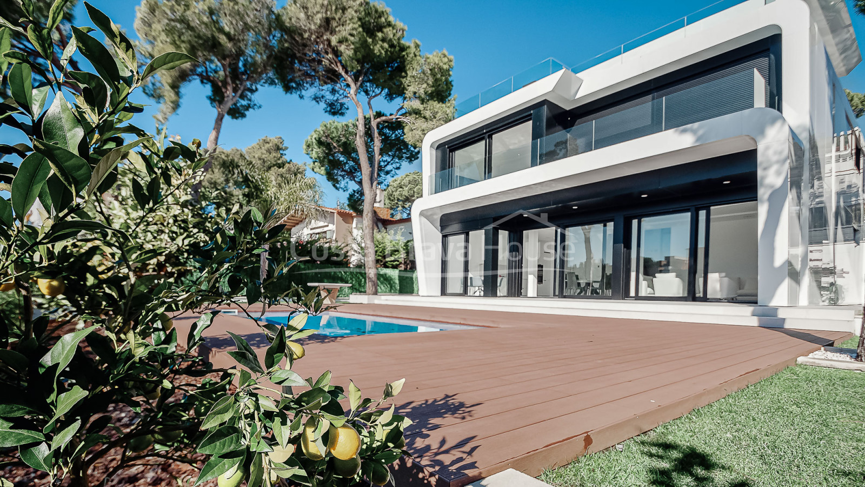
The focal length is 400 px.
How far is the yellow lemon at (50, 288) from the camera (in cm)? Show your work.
Endpoints: (37, 284), (65, 284)
Actual size ≈ 6.1 cm
Apparent size = 65 - 37 = 28 px
Distance from the camera = focal length × actual size / apparent size = 400 × 6.1 / 28 = 87.1 cm
